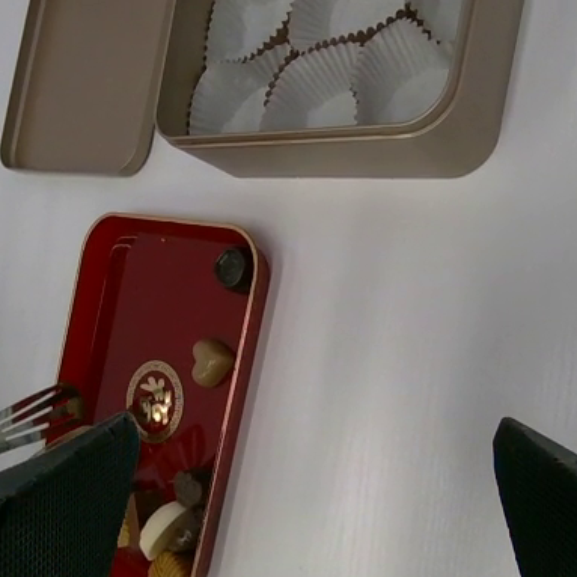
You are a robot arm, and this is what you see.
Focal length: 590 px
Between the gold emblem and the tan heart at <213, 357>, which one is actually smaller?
tan heart

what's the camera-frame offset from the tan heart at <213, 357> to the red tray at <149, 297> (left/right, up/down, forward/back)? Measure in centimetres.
5.3 to the left, 4.1 up, 5.0 forward

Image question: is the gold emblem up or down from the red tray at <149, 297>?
down

